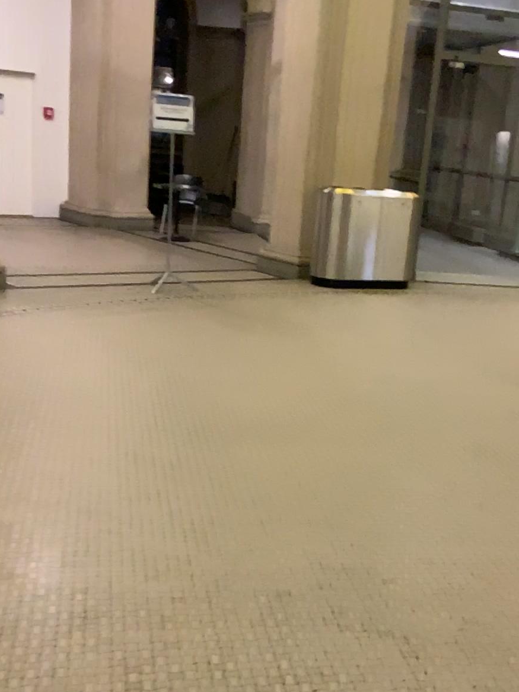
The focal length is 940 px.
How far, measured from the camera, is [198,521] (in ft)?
11.8

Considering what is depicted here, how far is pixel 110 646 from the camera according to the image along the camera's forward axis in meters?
2.71

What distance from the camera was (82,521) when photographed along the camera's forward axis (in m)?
3.53

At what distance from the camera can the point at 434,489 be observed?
163 inches

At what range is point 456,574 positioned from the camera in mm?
3337

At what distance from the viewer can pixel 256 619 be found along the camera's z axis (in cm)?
292

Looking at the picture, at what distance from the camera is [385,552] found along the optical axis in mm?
3468

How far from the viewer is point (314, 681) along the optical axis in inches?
103

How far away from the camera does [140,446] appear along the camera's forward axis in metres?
4.40
